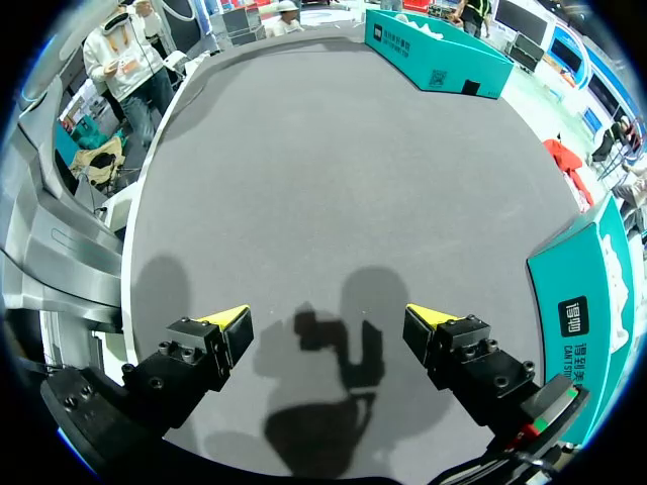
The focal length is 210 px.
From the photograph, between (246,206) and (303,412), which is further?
(246,206)

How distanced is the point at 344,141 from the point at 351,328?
257mm

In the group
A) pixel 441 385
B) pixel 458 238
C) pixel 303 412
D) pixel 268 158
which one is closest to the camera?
pixel 441 385

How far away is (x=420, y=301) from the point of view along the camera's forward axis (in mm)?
212

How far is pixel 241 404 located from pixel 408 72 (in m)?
0.678

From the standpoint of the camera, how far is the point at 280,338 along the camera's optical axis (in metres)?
0.204

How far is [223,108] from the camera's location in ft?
1.216

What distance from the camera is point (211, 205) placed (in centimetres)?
27.3

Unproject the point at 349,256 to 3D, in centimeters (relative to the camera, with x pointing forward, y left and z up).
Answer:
(23.7, -2.3, -2.6)

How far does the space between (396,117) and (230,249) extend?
33.8 centimetres

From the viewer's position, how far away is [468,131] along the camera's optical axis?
314 millimetres

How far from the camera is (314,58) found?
448 millimetres

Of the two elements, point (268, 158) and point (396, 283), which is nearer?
point (396, 283)

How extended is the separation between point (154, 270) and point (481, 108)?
731 millimetres

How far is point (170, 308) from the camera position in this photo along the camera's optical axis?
21.7 centimetres

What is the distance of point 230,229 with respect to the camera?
25.6 centimetres

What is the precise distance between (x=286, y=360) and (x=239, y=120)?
40.0 cm

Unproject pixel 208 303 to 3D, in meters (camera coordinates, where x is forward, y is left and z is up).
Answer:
(0.221, 0.145, -0.086)

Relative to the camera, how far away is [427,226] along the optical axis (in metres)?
0.245

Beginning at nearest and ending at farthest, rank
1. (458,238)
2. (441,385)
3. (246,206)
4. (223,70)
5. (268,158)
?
(441,385)
(458,238)
(246,206)
(268,158)
(223,70)

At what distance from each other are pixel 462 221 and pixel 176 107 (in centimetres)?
72.0

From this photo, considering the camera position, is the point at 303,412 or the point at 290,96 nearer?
the point at 303,412

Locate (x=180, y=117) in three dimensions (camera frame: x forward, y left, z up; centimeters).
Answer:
(38.6, 37.3, 29.0)
